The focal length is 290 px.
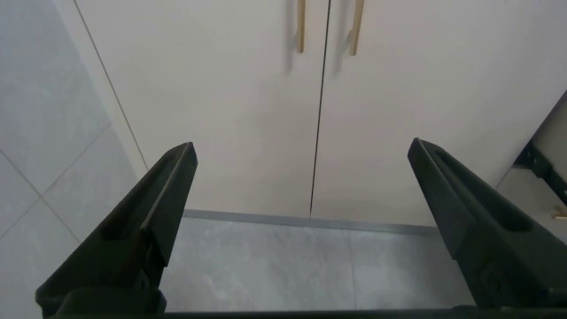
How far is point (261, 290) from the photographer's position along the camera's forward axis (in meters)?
0.719

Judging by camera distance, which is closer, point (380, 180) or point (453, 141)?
point (453, 141)

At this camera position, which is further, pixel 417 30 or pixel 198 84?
pixel 198 84

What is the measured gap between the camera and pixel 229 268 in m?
0.758

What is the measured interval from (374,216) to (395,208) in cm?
5.6

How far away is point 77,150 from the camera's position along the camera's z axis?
1.691ft

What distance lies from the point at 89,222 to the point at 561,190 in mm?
843

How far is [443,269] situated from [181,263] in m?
0.695

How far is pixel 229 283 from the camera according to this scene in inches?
28.77

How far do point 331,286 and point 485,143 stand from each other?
1.551 ft

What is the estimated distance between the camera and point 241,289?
0.721m

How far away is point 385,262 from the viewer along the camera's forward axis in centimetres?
77.4

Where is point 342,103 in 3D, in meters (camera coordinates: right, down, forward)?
(0.108, -0.104, 0.510)

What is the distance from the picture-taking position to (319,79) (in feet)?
1.586

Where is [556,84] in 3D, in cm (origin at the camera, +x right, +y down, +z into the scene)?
(43.1, -12.1, 44.6)

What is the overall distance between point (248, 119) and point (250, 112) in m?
0.017

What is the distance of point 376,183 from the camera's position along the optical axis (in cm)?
63.9

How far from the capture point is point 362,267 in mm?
764

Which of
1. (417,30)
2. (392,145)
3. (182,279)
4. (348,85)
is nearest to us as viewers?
(417,30)

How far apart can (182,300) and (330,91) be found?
1.947 feet

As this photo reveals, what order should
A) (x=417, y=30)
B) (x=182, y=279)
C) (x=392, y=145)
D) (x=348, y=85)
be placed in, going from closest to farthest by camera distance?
(x=417, y=30) < (x=348, y=85) < (x=392, y=145) < (x=182, y=279)

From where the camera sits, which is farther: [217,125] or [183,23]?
[217,125]

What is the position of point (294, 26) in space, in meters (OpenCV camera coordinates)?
(0.020, -0.201, 0.428)
